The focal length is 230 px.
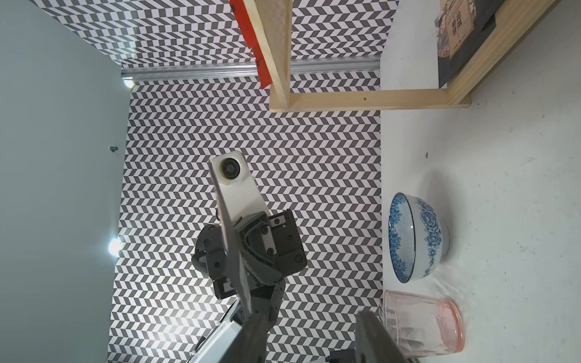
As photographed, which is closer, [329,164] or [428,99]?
[428,99]

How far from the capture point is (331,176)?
29.04 inches

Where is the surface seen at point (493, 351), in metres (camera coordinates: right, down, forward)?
(0.181, 0.142, 0.194)

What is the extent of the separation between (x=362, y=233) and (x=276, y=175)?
0.321 metres

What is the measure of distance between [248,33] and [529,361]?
0.329 metres

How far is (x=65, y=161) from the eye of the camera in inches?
27.60

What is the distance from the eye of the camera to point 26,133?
0.620 m

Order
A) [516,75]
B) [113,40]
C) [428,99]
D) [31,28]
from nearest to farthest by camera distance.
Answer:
[516,75]
[428,99]
[31,28]
[113,40]

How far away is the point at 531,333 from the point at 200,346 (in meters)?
0.423

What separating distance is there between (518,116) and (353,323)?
66.3 centimetres

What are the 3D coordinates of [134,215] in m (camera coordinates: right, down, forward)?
(-0.560, 0.116, 0.831)

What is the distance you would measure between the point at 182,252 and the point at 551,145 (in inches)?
34.31

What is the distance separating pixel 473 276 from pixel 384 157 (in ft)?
1.388

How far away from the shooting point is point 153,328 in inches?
30.19

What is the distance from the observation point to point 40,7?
0.660m

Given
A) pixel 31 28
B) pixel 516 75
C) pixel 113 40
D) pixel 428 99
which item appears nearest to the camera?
pixel 516 75

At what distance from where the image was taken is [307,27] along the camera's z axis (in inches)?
26.11

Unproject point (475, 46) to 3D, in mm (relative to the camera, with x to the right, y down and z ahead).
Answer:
(169, -115, 209)

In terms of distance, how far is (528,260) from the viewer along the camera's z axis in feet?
0.534

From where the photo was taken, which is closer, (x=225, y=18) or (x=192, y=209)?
(x=225, y=18)

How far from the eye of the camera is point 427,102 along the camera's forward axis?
10.06 inches

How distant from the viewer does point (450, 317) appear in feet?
0.820
